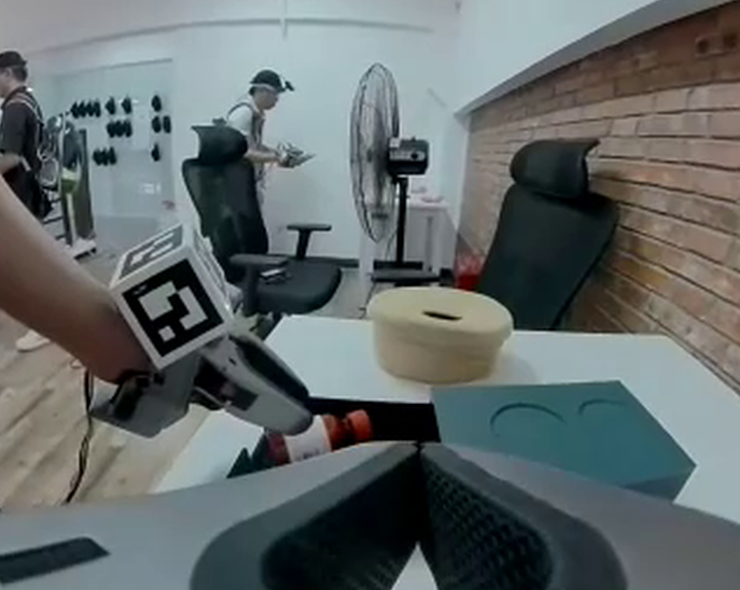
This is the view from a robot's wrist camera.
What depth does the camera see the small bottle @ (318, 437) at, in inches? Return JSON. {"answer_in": 13.5}
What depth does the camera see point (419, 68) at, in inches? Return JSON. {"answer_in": 105.2}
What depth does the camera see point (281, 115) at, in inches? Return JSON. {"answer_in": 114.1}
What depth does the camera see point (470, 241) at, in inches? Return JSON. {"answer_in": 99.4}
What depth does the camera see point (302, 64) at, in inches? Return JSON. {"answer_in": 107.3}
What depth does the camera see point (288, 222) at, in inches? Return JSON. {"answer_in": 127.4}
